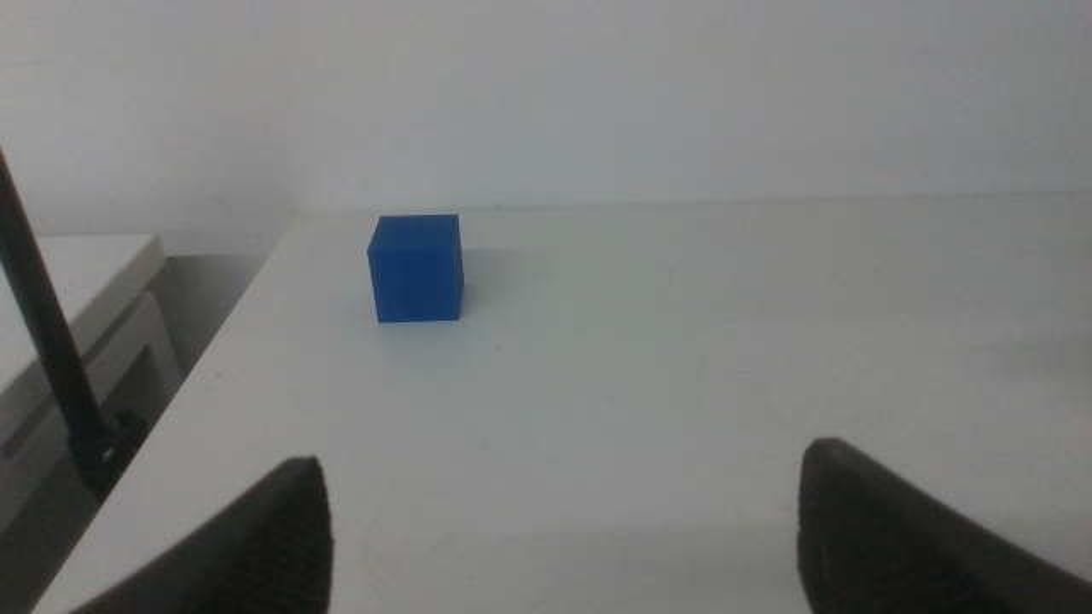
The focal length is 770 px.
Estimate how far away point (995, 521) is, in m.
0.330
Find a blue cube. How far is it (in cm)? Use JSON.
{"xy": [415, 249], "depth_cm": 46.6}
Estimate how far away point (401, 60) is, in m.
0.598
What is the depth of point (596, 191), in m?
0.649
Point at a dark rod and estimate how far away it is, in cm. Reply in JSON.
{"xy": [24, 266], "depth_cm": 42.0}
